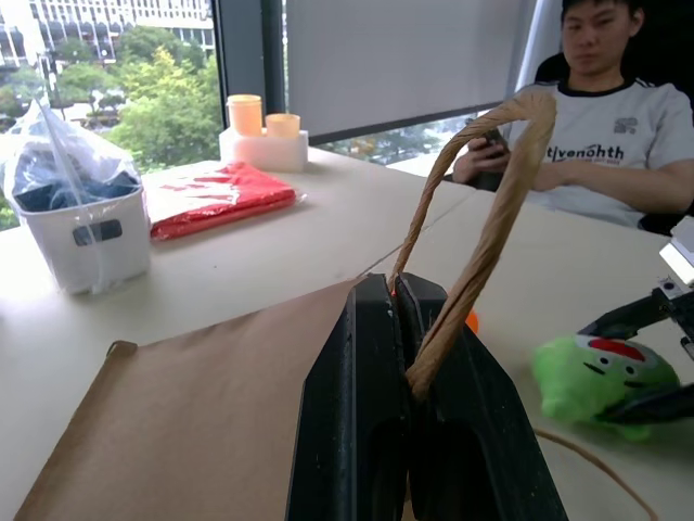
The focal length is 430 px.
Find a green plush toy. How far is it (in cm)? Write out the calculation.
Position in the image: (583, 373)
Edge pixels: (540, 387), (664, 359)
Apparent size = sqrt((664 - 540)**2 + (387 - 359)**2) = 127 px
Actual size ~ 8.3 cm
Distance = focal length * actual size / apparent size = 430 * 8.3 / 127 = 28.1 cm
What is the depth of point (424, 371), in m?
0.060
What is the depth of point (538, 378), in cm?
30.8
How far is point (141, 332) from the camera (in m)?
0.358
